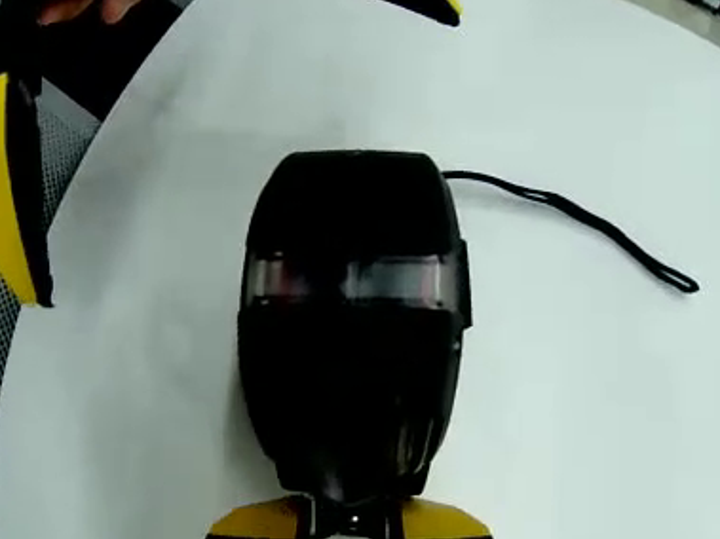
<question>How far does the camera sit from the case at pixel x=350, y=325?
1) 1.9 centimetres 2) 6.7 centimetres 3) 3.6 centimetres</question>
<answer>2)</answer>
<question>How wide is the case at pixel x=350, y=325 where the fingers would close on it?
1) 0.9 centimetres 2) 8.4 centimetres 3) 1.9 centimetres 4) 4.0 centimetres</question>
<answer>4)</answer>
